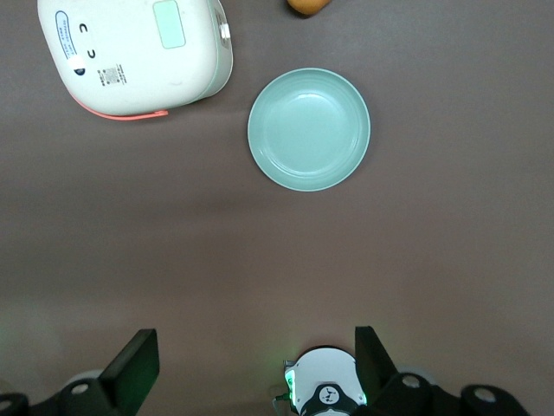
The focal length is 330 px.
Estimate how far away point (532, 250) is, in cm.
61.1
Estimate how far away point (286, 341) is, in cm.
71.4
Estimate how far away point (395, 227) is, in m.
0.610
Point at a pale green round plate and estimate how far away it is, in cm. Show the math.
Pixel: (308, 123)
Edges: (265, 173), (352, 85)
Size in pixels = √((352 - 265)² + (173 - 85)²) = 124 px
Real size ≈ 19.9 cm
Depth = focal length · real size / size in pixels = 330 · 19.9 / 124 = 53.0 cm
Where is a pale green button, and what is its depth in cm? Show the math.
Pixel: (171, 23)
Edges: (158, 26), (180, 21)
Size in pixels = √((180 - 158)² + (26 - 21)²) = 23 px
Real size ≈ 2.4 cm
Depth = focal length · real size / size in pixels = 330 · 2.4 / 23 = 34.4 cm
